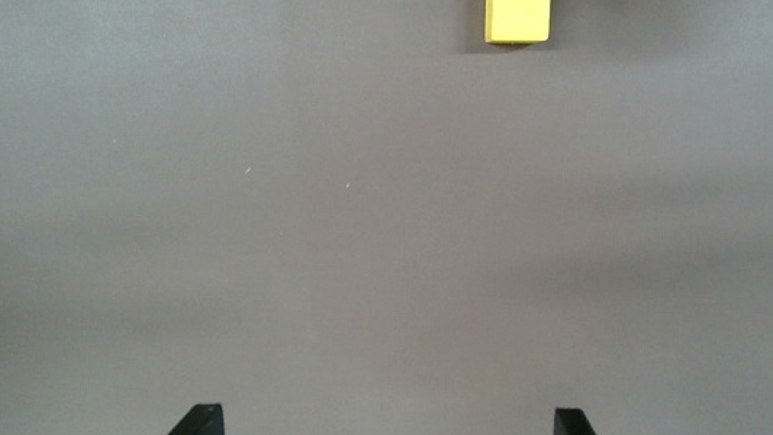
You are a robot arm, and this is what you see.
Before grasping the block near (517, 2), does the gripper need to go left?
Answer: no
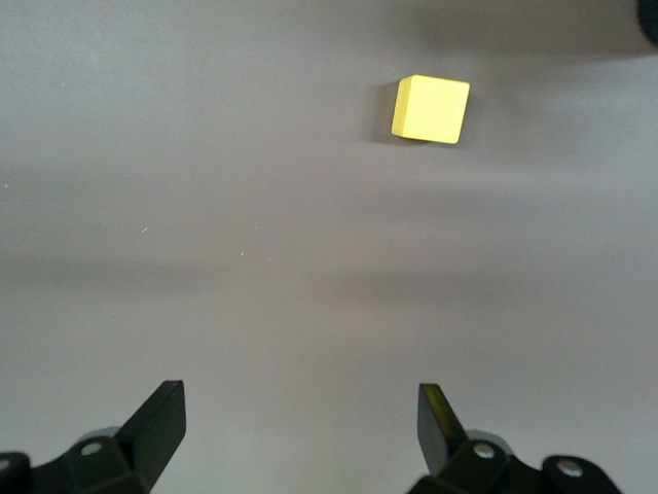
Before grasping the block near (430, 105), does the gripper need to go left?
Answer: no
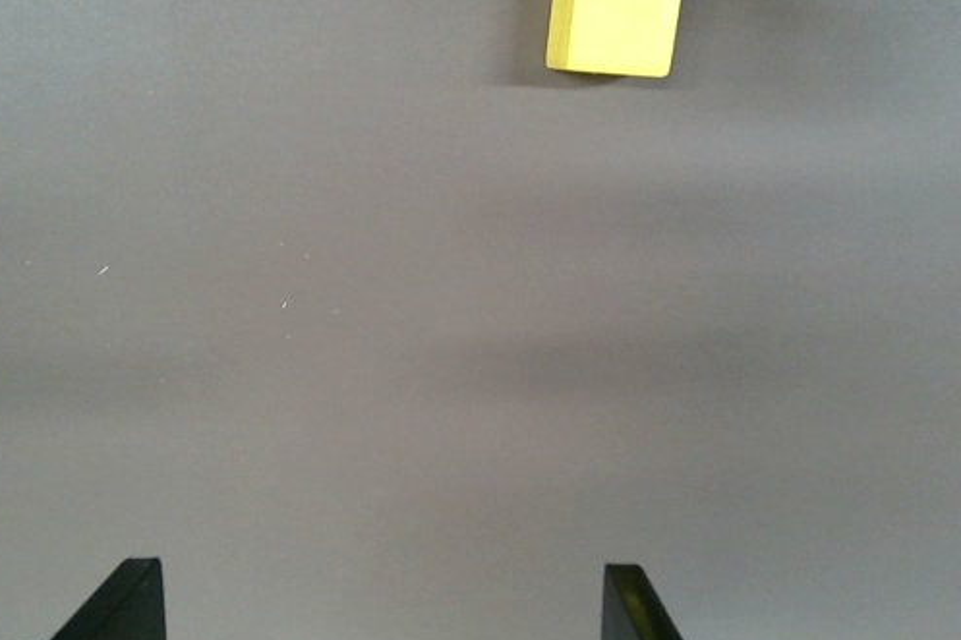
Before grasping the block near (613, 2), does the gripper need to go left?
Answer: no
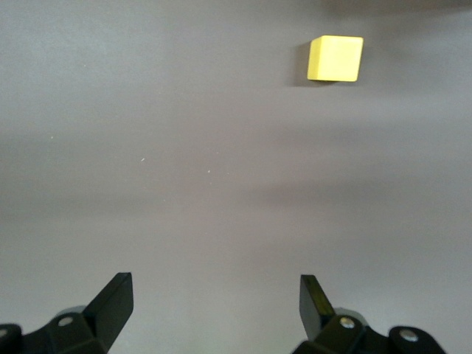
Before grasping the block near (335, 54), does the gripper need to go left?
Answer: no
